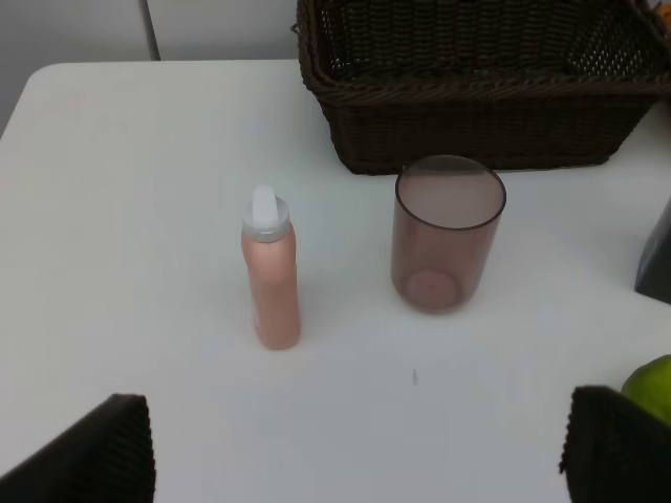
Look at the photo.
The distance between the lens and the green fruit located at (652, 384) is 365 millimetres.
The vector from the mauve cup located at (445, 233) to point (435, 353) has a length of 99 millimetres.
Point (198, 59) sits 689 millimetres from the camera.
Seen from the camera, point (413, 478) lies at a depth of 382 millimetres.
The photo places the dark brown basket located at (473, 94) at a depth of 464 millimetres.
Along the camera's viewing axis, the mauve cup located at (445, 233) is 383 millimetres out.
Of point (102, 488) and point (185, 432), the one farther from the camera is point (185, 432).
